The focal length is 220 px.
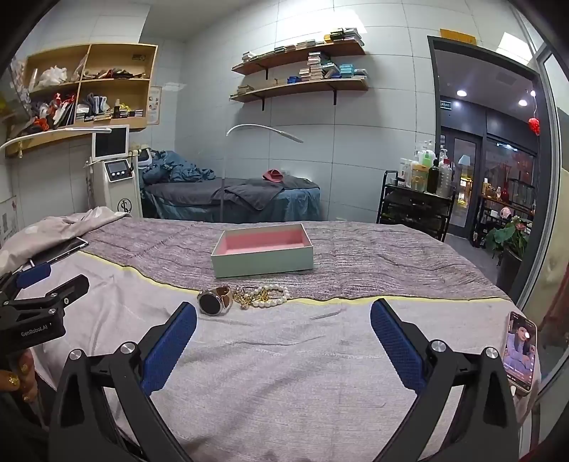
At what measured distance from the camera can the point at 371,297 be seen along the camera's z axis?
314 millimetres

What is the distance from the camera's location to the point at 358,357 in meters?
0.21

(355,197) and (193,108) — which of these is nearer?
(355,197)

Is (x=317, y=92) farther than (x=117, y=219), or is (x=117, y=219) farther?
(x=317, y=92)

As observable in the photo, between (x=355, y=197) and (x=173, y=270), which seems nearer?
(x=173, y=270)

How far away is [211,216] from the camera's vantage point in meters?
1.29

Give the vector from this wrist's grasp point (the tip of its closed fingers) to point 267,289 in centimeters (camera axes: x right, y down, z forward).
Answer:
(-3.0, 4.9, 24.0)

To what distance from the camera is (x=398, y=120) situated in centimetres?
114.3

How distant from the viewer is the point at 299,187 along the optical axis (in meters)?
1.31

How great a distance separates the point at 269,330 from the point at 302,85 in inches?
64.17

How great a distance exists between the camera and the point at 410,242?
521mm

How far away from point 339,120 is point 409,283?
1.39m

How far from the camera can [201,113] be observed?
216.4cm

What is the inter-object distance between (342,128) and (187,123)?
6.815 ft

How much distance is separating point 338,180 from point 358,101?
61.7 centimetres

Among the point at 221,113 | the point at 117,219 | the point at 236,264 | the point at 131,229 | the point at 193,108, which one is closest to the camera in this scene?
the point at 236,264

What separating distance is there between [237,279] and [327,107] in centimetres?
150.5

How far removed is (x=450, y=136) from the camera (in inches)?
99.06

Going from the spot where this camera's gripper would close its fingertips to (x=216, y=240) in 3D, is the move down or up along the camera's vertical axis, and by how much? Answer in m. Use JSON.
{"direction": "up", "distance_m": 0.035}

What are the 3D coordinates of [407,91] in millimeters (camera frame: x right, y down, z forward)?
(818, -984, 1023)

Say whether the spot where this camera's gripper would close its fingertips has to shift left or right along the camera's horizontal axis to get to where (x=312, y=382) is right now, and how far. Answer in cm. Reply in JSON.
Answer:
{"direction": "right", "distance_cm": 2.8}

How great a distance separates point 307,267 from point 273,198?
75.8cm

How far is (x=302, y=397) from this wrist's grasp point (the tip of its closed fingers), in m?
0.13

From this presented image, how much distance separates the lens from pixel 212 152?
2211 millimetres

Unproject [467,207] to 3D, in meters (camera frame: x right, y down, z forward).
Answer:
(3.039, -0.528, 2.652)

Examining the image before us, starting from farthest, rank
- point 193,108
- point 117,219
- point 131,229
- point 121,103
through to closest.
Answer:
point 193,108
point 121,103
point 117,219
point 131,229

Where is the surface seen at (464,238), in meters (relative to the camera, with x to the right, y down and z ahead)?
(3.017, -0.014, 2.729)
